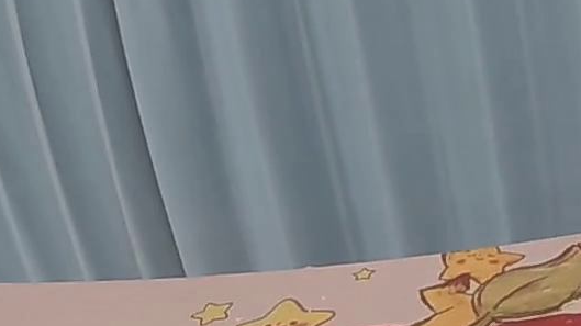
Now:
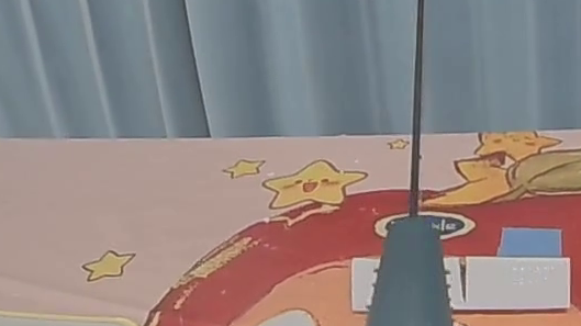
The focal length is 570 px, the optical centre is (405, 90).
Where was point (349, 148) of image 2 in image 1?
[315, 282]
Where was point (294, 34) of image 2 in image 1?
[253, 144]
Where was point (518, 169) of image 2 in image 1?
[484, 293]
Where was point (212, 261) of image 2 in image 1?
out of view
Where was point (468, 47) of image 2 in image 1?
[427, 142]
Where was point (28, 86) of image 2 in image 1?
out of view
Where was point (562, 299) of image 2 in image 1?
out of view
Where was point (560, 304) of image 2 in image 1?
out of view
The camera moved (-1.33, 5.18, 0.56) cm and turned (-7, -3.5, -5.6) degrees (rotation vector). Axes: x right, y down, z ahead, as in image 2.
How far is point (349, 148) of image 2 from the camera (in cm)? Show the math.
In image 1: (315, 282)
Lens distortion: too large to triangulate
Depth ~ 51.7 cm
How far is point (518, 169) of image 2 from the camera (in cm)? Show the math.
In image 1: (484, 293)
Lens distortion: too large to triangulate
Depth ~ 44.2 cm
